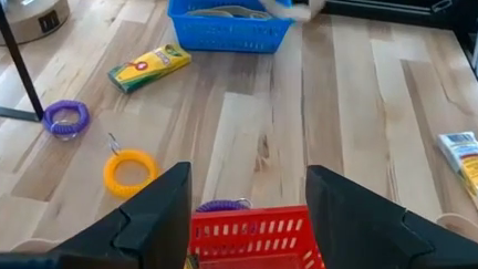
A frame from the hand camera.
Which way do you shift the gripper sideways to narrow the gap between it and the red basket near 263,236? right
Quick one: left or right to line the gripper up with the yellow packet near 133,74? left
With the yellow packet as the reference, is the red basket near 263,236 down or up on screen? down
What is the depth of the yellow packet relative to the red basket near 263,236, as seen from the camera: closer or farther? farther
